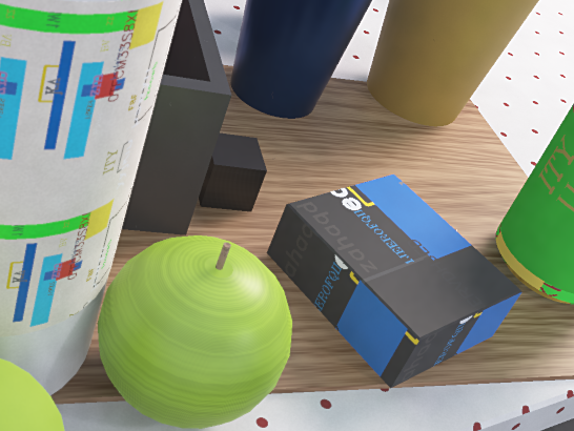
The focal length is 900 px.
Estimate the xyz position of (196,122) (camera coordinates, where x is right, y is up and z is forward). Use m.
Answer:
(-0.036, 0.037, 0.357)

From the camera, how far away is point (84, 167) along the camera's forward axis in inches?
9.54

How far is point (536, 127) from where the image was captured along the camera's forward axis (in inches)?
23.35

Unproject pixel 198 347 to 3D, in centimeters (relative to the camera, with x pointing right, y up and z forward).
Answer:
(-2.8, -4.1, 27.8)

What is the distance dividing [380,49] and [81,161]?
1.073 feet

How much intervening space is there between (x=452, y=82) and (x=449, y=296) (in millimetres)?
187

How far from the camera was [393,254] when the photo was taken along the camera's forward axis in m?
0.380

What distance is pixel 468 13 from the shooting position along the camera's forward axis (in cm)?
48.5

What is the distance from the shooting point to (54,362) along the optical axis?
296mm

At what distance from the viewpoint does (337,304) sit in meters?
0.375

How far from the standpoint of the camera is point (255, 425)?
1.087 ft

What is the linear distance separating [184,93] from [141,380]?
0.386ft

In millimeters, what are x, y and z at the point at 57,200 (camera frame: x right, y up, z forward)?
(-63, 4, 244)

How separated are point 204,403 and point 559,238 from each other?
21.1 cm

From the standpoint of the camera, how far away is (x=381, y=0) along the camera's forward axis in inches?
26.54

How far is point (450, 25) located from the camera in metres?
0.492

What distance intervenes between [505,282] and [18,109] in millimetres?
241

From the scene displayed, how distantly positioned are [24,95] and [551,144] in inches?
11.15
